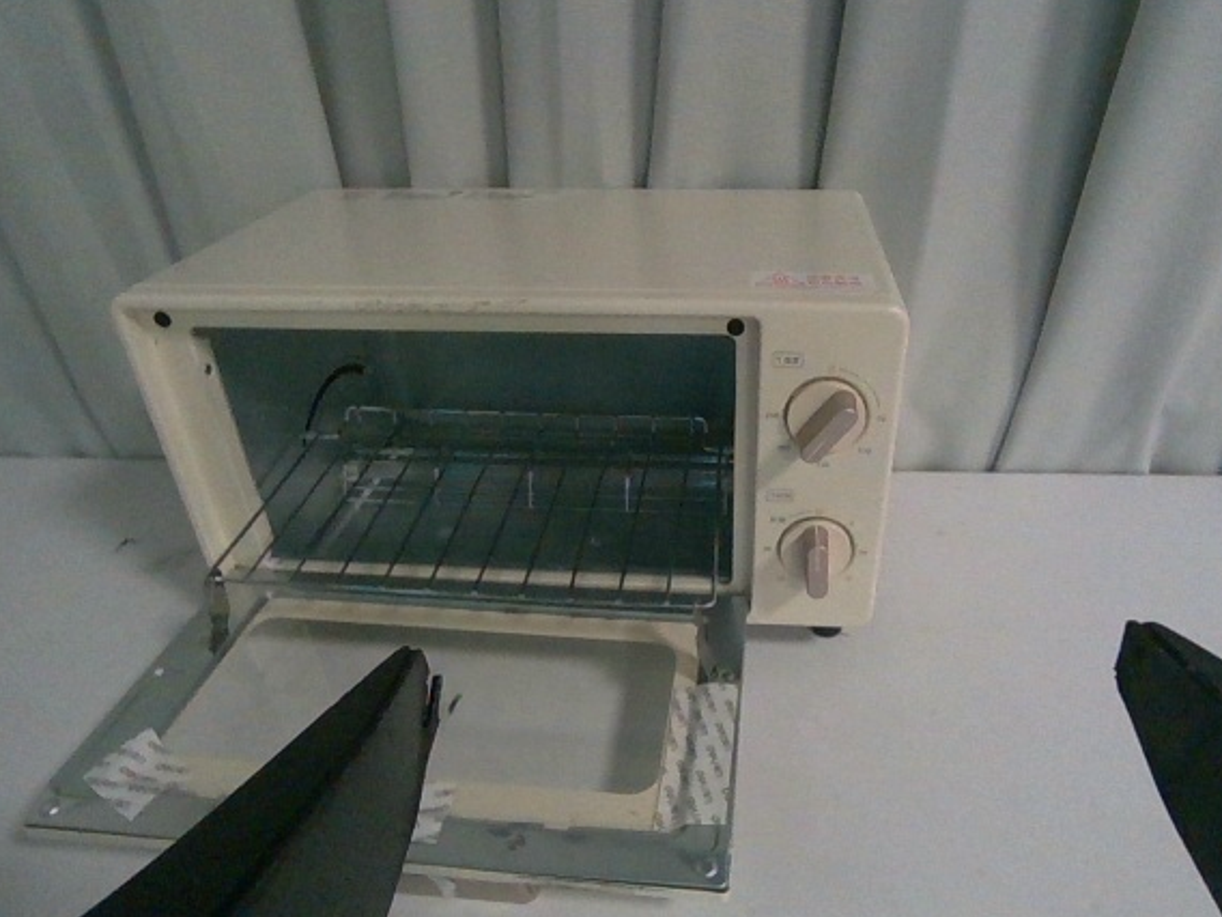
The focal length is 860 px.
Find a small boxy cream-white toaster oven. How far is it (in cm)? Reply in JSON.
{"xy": [551, 440], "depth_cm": 58.3}
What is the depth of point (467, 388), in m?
0.587
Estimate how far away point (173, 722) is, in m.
0.428
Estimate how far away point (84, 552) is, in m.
0.554
